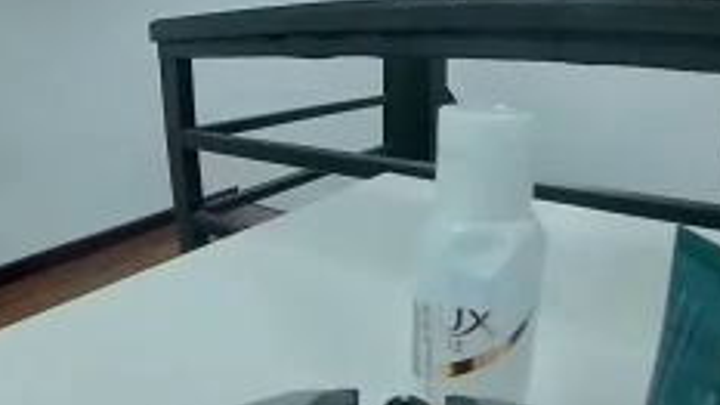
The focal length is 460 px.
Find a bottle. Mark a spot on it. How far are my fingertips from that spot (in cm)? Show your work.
Where the fingertips would meet: at (379, 384), depth: about 10.7 cm
Bottle: at (483, 245), depth: about 12.4 cm
Ahead = object depth - fingertip depth = 12.4 - 10.7 = 1.7 cm
Right of the fingertips: about 2.7 cm
Down from the fingertips: about -3.1 cm
Distance = sqrt(ahead^2 + right^2 + down^2) = sqrt(1.7^2 + 2.7^2 + (-3.1)^2) = 4.4 cm
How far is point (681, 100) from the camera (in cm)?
482.2
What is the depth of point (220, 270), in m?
0.324
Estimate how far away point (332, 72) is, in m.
3.321
